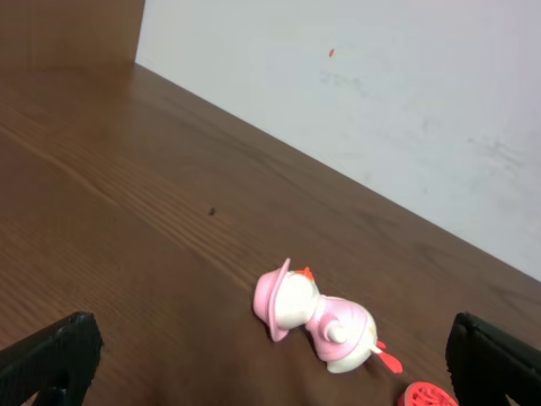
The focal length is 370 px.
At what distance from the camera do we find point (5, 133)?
1.283 ft

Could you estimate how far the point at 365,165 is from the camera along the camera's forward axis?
60.6 centimetres

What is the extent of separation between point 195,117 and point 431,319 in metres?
0.449

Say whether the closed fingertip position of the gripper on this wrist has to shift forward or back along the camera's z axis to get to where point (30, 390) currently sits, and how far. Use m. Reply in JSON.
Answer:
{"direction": "back", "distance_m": 0.024}

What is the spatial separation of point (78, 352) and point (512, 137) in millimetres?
583

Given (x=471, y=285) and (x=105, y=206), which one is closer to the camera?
(x=105, y=206)

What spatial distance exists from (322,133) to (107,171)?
1.148 feet

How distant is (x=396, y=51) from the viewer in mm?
521

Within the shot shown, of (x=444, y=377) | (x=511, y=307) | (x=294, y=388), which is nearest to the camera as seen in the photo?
(x=294, y=388)

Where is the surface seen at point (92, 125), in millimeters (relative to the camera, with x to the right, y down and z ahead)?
(-230, -100, 469)

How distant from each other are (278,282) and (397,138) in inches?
14.75

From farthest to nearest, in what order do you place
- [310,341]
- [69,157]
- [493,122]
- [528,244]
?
[528,244]
[493,122]
[69,157]
[310,341]

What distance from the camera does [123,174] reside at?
40.9 cm

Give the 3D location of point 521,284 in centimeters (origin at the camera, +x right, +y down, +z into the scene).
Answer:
(37.2, 12.1, 54.2)

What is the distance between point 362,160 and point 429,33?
0.205 m

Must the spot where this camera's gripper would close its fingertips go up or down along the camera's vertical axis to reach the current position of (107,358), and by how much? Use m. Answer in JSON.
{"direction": "down", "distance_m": 0.069}

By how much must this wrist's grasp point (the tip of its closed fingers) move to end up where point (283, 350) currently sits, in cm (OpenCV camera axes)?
(1.2, 8.6, 20.2)

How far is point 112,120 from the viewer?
499mm

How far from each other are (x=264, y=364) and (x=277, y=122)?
0.444 m

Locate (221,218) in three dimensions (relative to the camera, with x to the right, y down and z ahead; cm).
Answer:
(-5.5, 1.7, 40.9)

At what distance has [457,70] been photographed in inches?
19.77

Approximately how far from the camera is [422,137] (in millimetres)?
554

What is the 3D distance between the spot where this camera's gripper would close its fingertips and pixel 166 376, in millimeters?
186

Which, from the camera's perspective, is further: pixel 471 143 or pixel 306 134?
pixel 306 134

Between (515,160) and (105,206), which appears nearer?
(105,206)

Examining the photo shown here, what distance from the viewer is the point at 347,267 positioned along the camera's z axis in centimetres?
41.9

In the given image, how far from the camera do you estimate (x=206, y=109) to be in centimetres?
64.3
